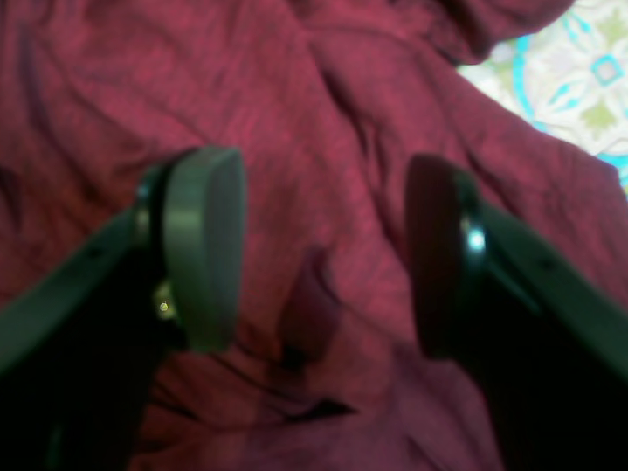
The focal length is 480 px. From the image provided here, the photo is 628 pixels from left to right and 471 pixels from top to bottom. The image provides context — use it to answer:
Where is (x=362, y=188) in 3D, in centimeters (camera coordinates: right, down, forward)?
(1.9, -1.8, 18.4)

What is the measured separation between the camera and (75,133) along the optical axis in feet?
0.660

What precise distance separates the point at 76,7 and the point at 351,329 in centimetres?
18.4

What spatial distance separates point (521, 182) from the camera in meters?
0.209

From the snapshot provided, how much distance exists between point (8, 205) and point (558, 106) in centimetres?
25.1

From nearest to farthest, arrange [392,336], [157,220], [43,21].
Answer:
[157,220] < [392,336] < [43,21]

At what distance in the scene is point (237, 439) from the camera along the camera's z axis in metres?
0.197

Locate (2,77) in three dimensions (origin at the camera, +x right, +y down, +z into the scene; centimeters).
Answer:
(-13.6, -6.9, 20.5)

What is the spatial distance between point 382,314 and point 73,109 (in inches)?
6.06

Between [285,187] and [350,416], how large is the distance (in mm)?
94

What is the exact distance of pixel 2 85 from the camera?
0.204 metres

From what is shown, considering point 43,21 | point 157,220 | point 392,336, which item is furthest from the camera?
point 43,21

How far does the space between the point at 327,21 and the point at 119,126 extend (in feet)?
0.332

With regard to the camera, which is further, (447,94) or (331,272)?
(447,94)

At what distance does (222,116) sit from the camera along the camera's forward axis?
0.194 metres

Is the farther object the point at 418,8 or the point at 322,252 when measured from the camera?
the point at 418,8

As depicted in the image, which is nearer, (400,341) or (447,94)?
(400,341)

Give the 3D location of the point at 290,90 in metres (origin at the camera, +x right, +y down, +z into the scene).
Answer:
(-0.010, -0.059, 0.192)

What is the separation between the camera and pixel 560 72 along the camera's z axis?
219mm

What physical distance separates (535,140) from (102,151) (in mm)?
188

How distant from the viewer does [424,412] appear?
0.192 meters

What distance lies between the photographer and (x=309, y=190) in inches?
7.23

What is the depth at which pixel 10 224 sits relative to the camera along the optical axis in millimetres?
207
